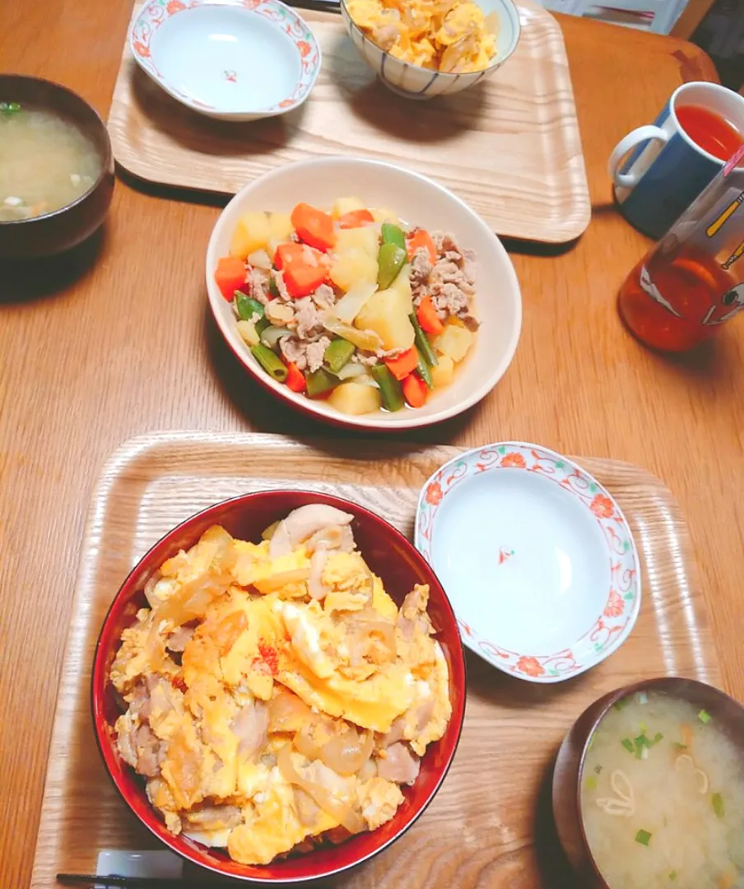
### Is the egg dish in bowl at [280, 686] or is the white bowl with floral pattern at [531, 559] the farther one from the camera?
white bowl with floral pattern

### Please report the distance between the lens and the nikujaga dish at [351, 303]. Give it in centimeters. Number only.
54.4

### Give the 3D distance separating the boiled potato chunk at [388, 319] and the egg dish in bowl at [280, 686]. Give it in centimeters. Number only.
20.8

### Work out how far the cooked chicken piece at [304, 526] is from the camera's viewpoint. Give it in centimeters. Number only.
44.7

